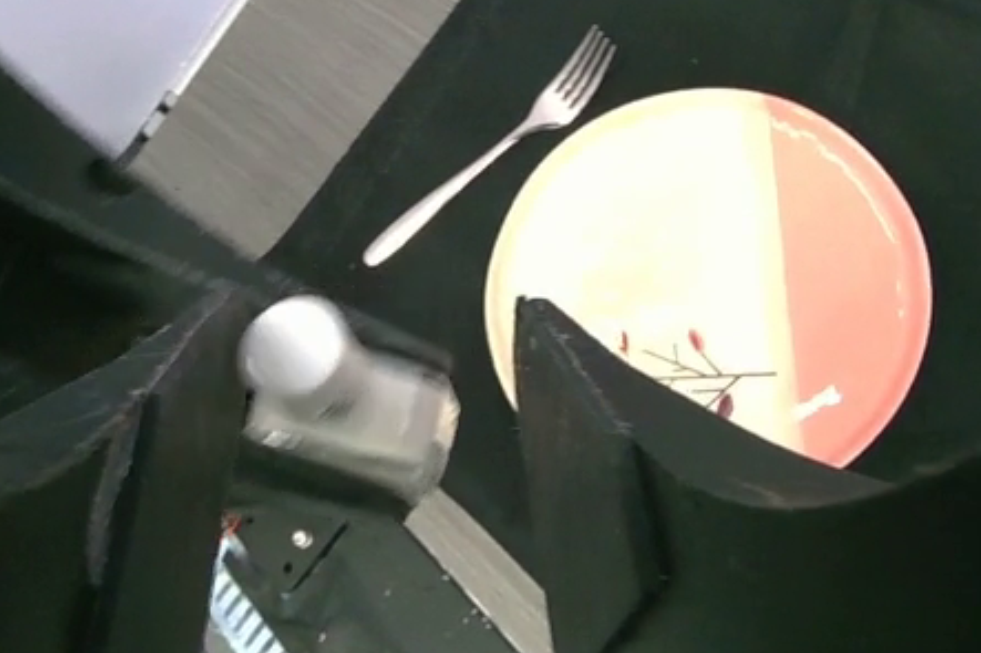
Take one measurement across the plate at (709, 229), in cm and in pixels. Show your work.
Physical span ≈ 20.4 cm
Edge pixels: (504, 223), (930, 305)
Span in pixels = √((930 - 504)² + (305 - 223)²) = 434 px
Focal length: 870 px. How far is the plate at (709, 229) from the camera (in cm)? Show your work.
Depth = focal length × physical span / span in pixels = 870 × 20.4 / 434 = 40.9 cm
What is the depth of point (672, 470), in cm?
7.5
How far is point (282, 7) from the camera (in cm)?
64.2
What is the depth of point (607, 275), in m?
0.447
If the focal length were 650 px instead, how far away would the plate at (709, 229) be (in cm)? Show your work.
Depth = focal length × physical span / span in pixels = 650 × 20.4 / 434 = 30.6 cm
